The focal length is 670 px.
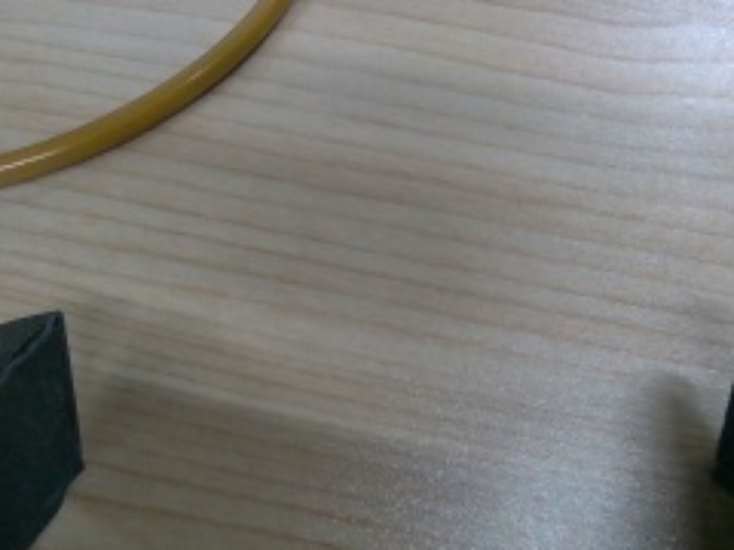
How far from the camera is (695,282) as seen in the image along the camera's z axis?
110 mm

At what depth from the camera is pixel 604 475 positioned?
93 millimetres

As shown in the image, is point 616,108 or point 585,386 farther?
point 616,108

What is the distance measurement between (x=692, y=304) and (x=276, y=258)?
2.63 inches

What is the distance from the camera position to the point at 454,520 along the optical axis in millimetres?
89

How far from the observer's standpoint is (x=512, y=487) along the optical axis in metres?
0.092

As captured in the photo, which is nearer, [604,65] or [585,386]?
[585,386]

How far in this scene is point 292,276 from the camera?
0.107 meters

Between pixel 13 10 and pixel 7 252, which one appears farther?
pixel 13 10

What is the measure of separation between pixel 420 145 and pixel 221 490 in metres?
0.069

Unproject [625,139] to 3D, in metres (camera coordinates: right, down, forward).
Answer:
(0.047, -0.025, 0.124)

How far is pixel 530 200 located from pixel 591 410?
0.125 feet

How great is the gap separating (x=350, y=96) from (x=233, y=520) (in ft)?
0.260

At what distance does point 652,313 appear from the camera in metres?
0.107

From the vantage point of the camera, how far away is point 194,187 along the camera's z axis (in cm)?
11.5

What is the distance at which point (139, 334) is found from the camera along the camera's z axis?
101 mm

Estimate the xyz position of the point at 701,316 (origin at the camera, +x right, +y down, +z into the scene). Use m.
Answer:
(0.052, 0.007, 0.106)
